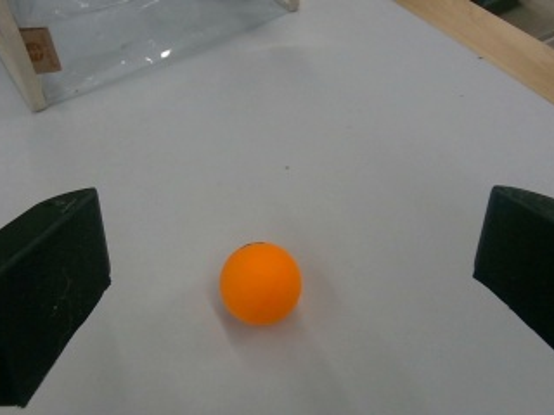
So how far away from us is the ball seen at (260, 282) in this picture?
6.7 in
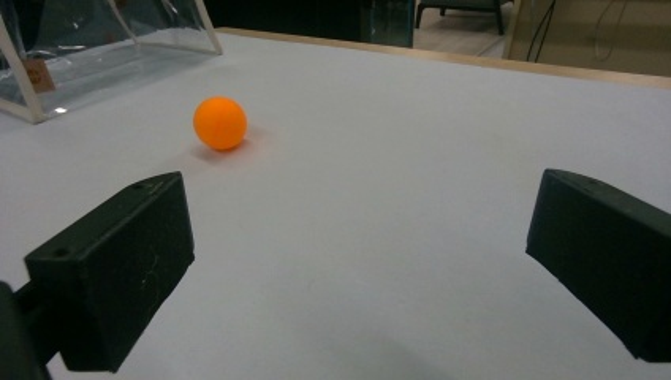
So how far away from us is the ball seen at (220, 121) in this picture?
9.9 in
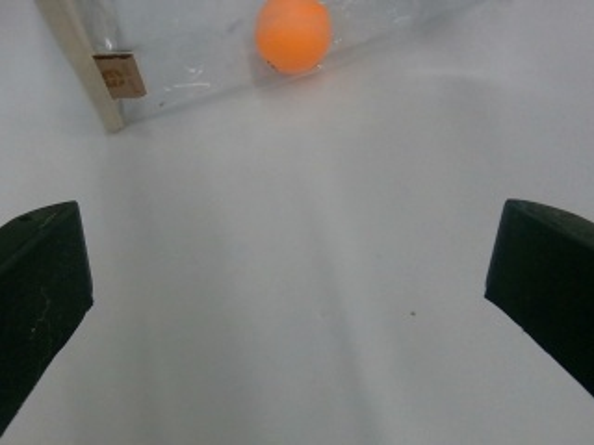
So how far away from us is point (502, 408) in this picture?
8.4 in
